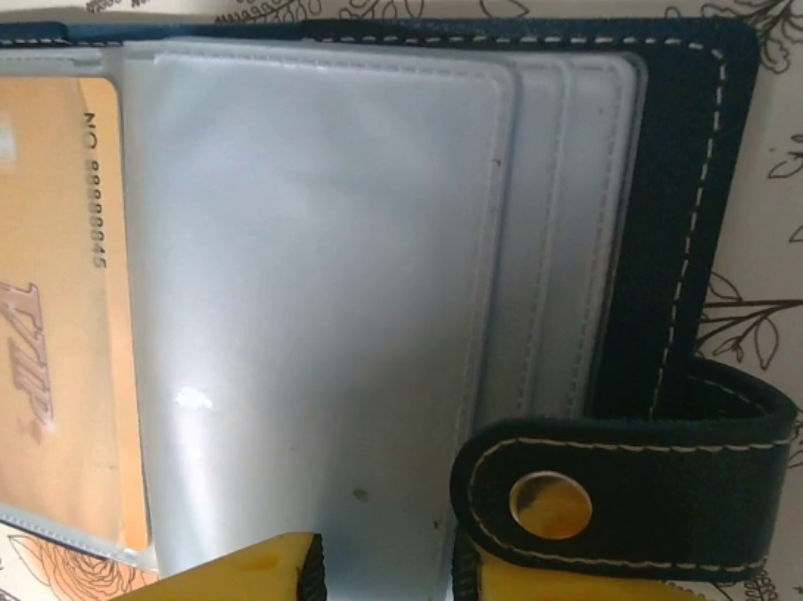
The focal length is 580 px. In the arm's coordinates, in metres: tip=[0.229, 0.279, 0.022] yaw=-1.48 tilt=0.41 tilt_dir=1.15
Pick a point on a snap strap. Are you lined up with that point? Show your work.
Snap strap: pixel (641, 483)
Going straight down, the gripper lands at: (388, 556)
Error right in the picture: about 0.034 m
Error up in the picture: about 0.026 m
Picture right, in the arm's axes = (cos(yaw), sin(yaw)) = (cos(-1.48), sin(-1.48)) = (0.091, -0.996)
Picture up, in the arm's axes = (-sin(yaw), cos(yaw)) = (0.996, 0.091)
Move = error right * picture right + error up * picture up = 0.034 * (0.091, -0.996) + 0.026 * (0.996, 0.091) = (0.029, -0.031) m
Goal = tip + move = (0.229, 0.279) + (0.029, -0.031) = (0.258, 0.248) m
Length of the move = sqrt(0.029^2 + (-0.031)^2) = 0.042 m
Lined up (within 0.02 m)? 0.042 >= 0.02, so no
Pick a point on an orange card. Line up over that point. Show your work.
Orange card: pixel (24, 308)
Going straight down, the gripper lands at: (388, 556)
Error right in the picture: about -0.071 m
Error up in the picture: about 0.038 m
Picture right, in the arm's axes = (cos(yaw), sin(yaw)) = (cos(-1.48), sin(-1.48)) = (0.091, -0.996)
Picture up, in the arm's axes = (-sin(yaw), cos(yaw)) = (0.996, 0.091)
Move = error right * picture right + error up * picture up = -0.071 * (0.091, -0.996) + 0.038 * (0.996, 0.091) = (0.031, 0.074) m
Goal = tip + move = (0.229, 0.279) + (0.031, 0.074) = (0.260, 0.353) m
Length of the move = sqrt(0.031^2 + 0.074^2) = 0.080 m
Lined up to begin with (within 0.02 m)? 0.080 >= 0.02, so no
